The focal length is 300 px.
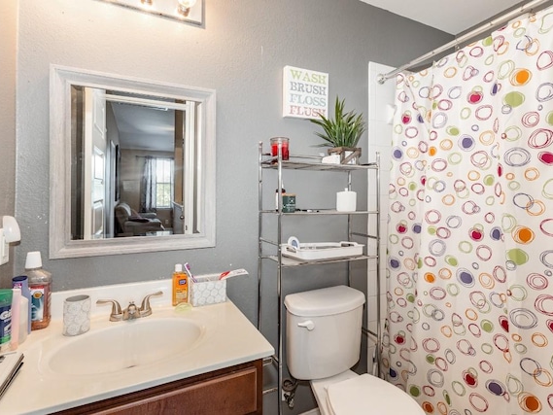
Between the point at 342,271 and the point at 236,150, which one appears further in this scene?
the point at 342,271

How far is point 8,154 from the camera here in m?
1.00

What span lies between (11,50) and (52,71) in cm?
12

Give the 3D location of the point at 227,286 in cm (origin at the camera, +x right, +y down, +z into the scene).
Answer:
(-23, 37, 141)

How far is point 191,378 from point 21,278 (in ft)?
2.17

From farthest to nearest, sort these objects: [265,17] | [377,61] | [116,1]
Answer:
1. [377,61]
2. [265,17]
3. [116,1]

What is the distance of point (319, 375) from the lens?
1.38 m

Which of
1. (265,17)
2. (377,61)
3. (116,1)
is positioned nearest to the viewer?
(116,1)

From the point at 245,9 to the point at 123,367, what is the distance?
1592 mm

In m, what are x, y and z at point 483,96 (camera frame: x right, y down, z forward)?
(0.91, -0.49, 1.31)

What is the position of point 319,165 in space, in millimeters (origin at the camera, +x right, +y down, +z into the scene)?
(204, -199, 1413)

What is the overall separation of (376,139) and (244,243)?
1032 millimetres

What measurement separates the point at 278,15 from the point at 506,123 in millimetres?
1153

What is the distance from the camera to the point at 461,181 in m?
1.38

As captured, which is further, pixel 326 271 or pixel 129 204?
pixel 326 271

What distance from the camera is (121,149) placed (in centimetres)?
120

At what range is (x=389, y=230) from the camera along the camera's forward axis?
5.73 feet

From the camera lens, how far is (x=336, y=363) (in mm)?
1415

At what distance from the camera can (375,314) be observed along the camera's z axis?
1794 millimetres

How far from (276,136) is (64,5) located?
0.97 metres

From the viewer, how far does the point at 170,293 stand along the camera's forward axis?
4.13ft

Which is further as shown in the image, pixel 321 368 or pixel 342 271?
pixel 342 271

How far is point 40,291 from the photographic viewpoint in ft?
3.32
